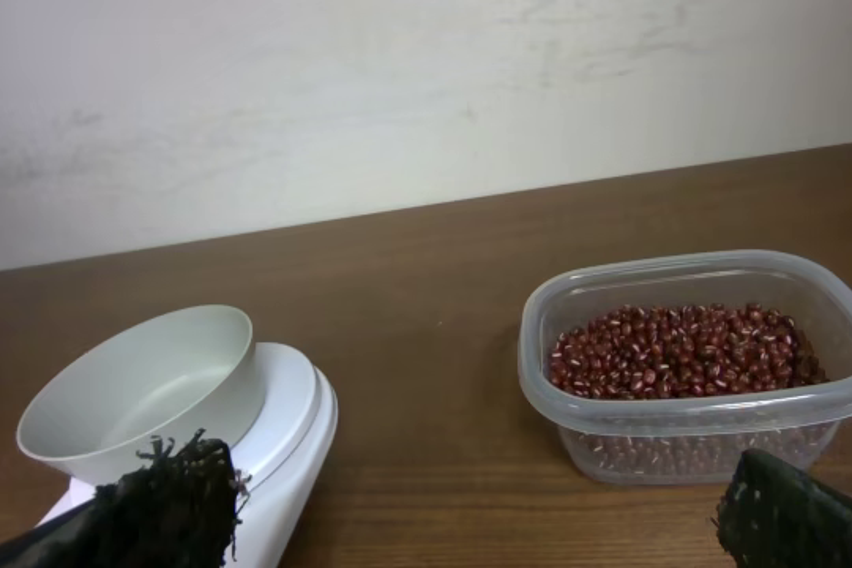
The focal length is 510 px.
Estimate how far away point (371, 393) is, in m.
0.358
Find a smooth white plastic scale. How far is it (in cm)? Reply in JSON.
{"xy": [280, 452], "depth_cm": 27.7}
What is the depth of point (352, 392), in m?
0.363
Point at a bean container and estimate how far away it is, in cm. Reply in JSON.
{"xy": [647, 442], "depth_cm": 22.5}
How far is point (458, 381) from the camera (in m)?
0.352
